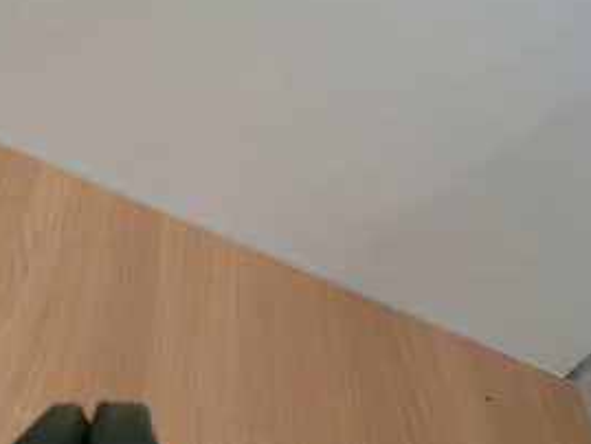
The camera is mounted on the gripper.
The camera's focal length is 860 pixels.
Q1. Is pixel (370,157) farther from the camera than pixel (161,5), or is it the other way around? Return JSON.
A1. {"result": "pixel (370,157)"}

Q2. Give the depth of pixel (212,214) relative to the camera. [centimeters] Return JSON.
A2. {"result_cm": 54.1}

Q3. Is pixel (497,29) more distant from the camera than 100 centimetres? Return JSON.
A3. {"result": false}

Q4. Calculate the distance from pixel (192,126) to pixel (370,157). [centimeters] Return JSON.
A4. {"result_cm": 10.9}

Q5. Guess how far pixel (389,284) is from the lens. [centimeters] Return JSON.
A5. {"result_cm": 58.5}

Q6. How far does pixel (583,240) lie from the point of view of this shot in centimeters? Return JSON.
A6. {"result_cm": 57.5}

Q7. From the camera, how far is pixel (192,126) in centimeters? Return JSON.
A7. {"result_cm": 50.2}

